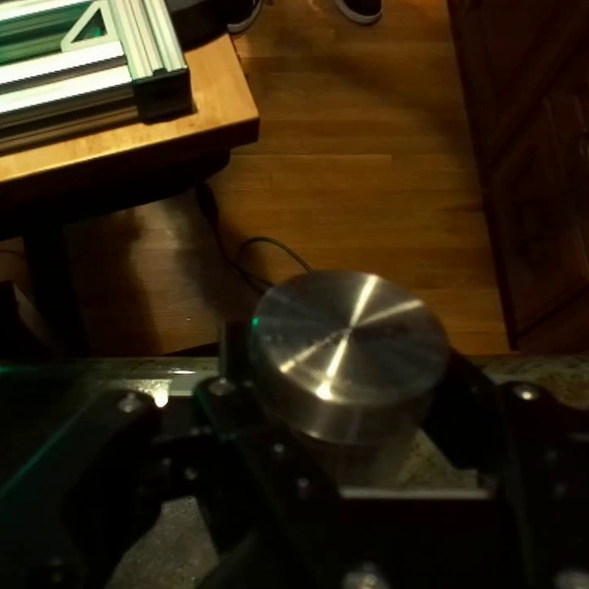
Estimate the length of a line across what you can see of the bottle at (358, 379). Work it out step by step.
Real size: about 4.4 cm
Opposite edges: (250, 326), (428, 413)
Size in pixels = sqrt((428 - 250)^2 + (413 - 326)^2) = 198 px
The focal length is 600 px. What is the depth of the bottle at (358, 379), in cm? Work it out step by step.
Depth = focal length * real size / size in pixels = 600 * 4.4 / 198 = 13.3 cm
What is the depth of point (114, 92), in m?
0.390
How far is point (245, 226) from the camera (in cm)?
140.6
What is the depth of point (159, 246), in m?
1.362
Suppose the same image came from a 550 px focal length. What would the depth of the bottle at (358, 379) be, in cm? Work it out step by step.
Depth = focal length * real size / size in pixels = 550 * 4.4 / 198 = 12.2 cm
